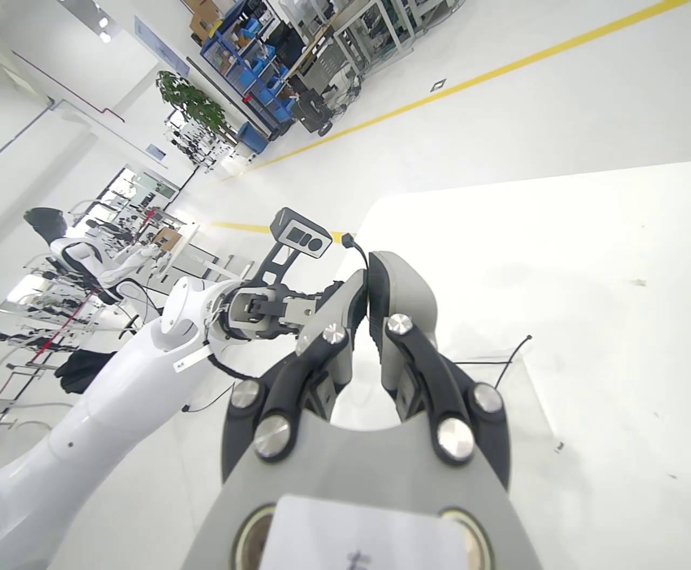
> Find the distance between the surface at <161, 59> and the camera.
4.17 m
> Checking: how far is the surface at <648, 68> from the surface at <270, 345>?
2.66 m
> Is the surface at <270, 345> more remote from the camera than the surface at <591, 382>? True or false?
True
